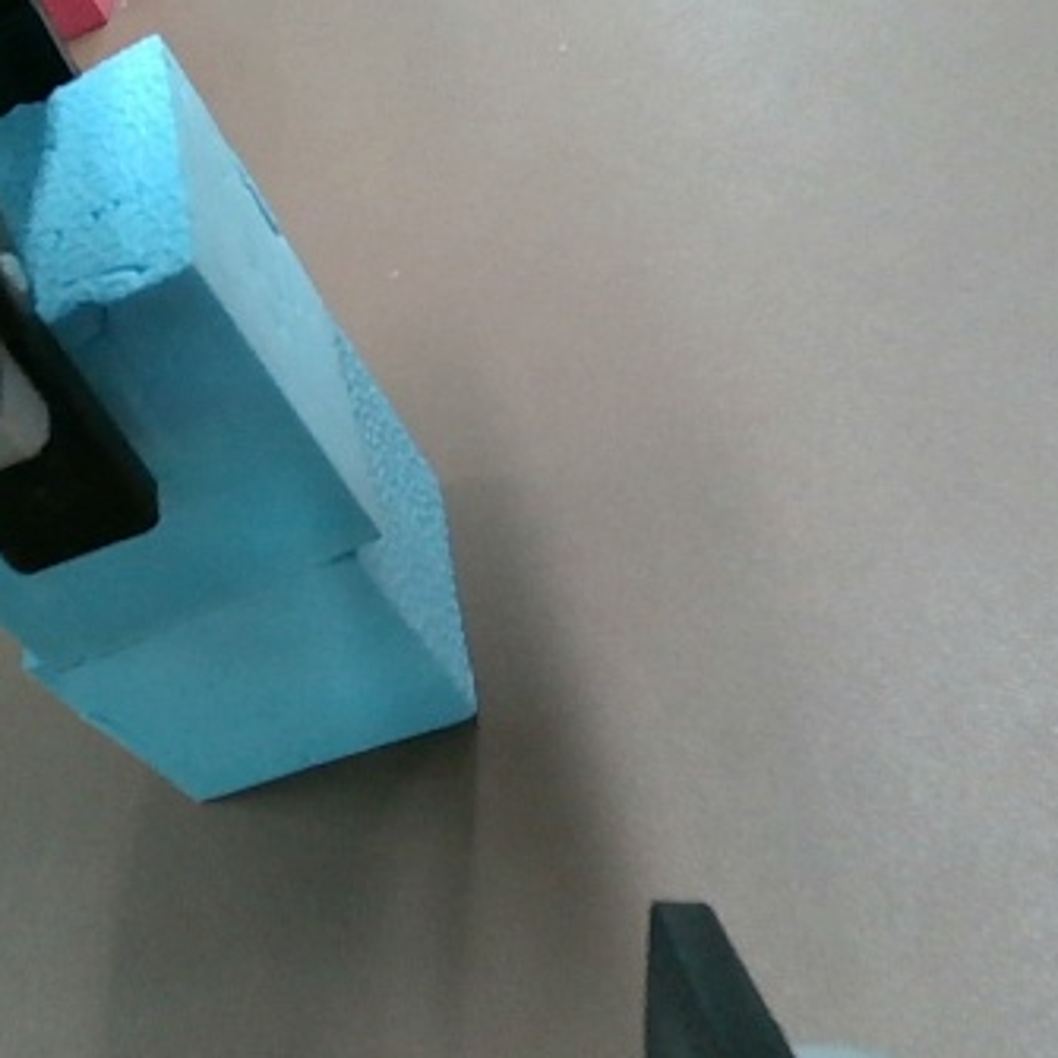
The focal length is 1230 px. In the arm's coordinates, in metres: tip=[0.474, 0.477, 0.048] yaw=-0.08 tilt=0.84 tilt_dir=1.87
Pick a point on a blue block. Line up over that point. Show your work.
Blue block: pixel (279, 633)
Where the gripper would land: (440, 1017)
Gap right in the picture ≈ -0.009 m
Gap up in the picture ≈ 0.050 m
Picture right, in the arm's axes = (cos(yaw), sin(yaw)) = (cos(-0.08), sin(-0.08)) = (0.997, -0.080)
Picture up, in the arm's axes = (-sin(yaw), cos(yaw)) = (0.080, 0.997)
Move = gap right * picture right + gap up * picture up = -0.009 * (0.997, -0.080) + 0.050 * (0.080, 0.997) = (-0.005, 0.051) m
New position = tip + move = (0.474, 0.477) + (-0.005, 0.051) = (0.469, 0.528) m
Length of the move = sqrt((-0.005)^2 + 0.051^2) = 0.051 m
Lined up before the move (within 0.02 m)? 0.051 >= 0.02, so no
